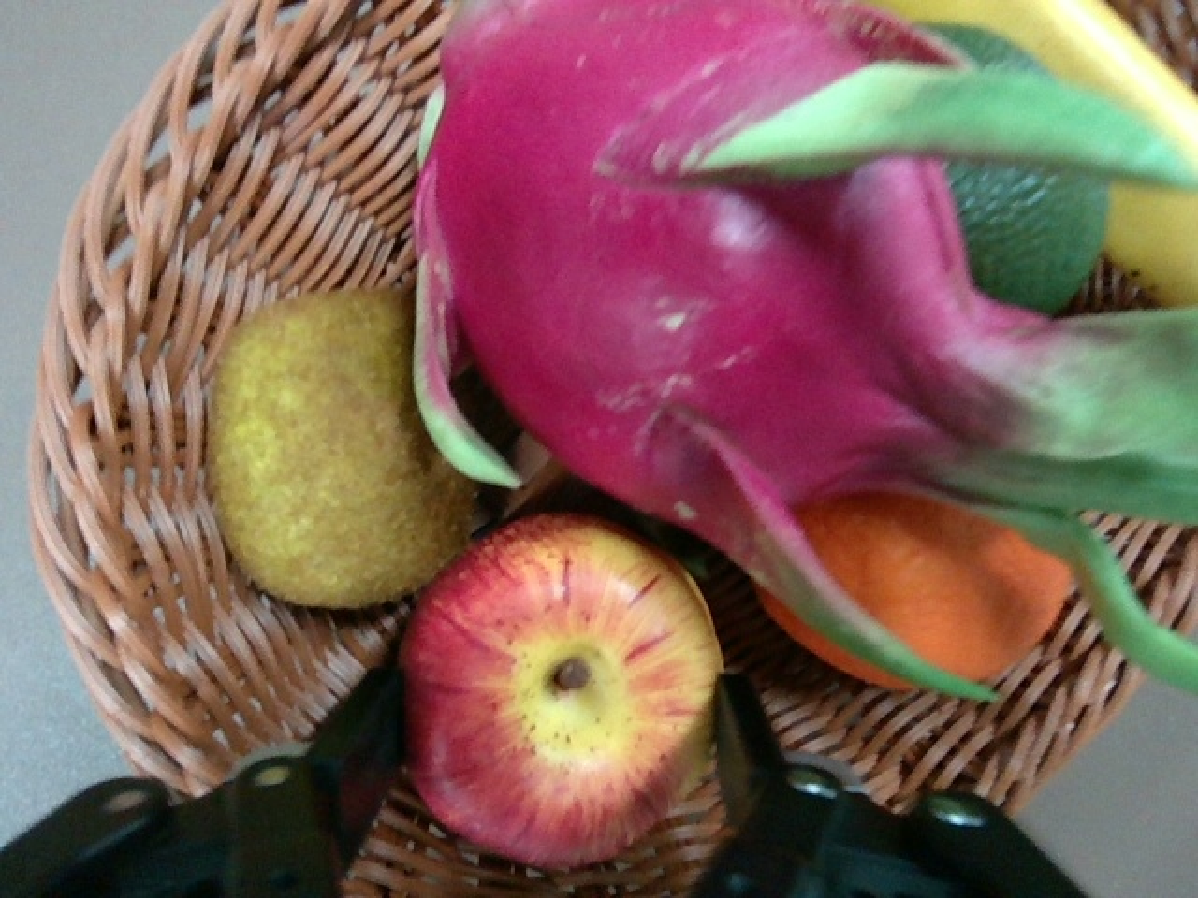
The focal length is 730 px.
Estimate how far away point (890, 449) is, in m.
0.12
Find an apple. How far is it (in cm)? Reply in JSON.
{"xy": [562, 685], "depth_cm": 14.4}
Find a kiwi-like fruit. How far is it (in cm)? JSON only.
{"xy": [330, 449], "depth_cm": 13.7}
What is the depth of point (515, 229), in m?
0.12
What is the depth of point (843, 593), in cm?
11.3
